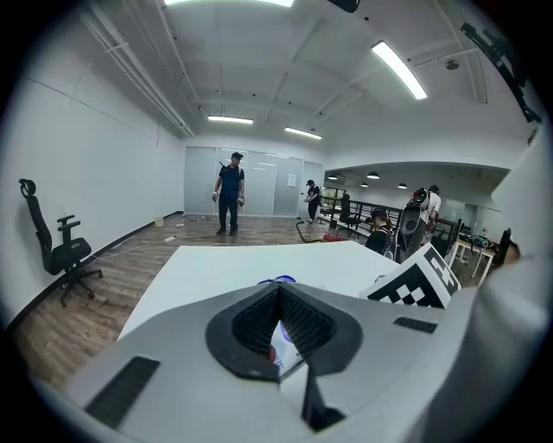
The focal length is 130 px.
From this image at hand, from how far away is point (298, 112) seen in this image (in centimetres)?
326.2

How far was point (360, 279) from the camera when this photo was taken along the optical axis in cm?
36.0

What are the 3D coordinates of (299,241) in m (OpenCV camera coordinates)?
(0.470, 0.456, 2.701)

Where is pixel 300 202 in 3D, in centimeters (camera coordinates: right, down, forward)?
(93.0, -69.6, 514.8)

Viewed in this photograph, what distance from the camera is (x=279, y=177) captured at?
471.6 cm

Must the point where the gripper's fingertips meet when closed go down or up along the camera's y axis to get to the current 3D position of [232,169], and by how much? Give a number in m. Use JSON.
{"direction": "up", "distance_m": 1.026}

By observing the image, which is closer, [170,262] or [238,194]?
[170,262]

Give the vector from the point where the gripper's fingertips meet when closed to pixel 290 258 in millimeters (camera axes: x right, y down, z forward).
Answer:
(44, 91, 370)

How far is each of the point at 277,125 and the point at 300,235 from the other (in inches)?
161.20

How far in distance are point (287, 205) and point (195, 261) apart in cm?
476.2

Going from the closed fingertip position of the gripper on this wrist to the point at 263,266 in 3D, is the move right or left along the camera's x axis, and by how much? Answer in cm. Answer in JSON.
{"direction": "left", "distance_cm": 5.1}

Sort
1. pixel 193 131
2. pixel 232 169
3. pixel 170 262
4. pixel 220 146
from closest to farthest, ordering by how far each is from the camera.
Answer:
pixel 170 262
pixel 232 169
pixel 193 131
pixel 220 146

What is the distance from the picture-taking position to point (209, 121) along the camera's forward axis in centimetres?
358.1

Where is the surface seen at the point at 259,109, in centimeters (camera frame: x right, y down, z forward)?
(-55.0, -350.7, 338.1)

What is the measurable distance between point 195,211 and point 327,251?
15.619ft

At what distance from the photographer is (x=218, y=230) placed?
2853 millimetres

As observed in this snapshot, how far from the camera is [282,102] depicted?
10.119ft

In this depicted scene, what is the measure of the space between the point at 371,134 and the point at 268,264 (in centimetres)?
437.0

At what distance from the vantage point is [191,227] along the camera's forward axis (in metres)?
2.85

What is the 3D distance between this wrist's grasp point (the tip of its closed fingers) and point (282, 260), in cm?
36.5

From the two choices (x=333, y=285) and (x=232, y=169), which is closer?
(x=333, y=285)

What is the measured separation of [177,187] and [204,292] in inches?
188.18

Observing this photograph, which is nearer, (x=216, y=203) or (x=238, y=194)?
(x=238, y=194)

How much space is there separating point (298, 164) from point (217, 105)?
3.48 metres

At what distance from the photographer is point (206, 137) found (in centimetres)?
370.2

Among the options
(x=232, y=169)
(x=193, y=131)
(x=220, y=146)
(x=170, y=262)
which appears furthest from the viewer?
(x=220, y=146)

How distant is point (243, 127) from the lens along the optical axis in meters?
3.95
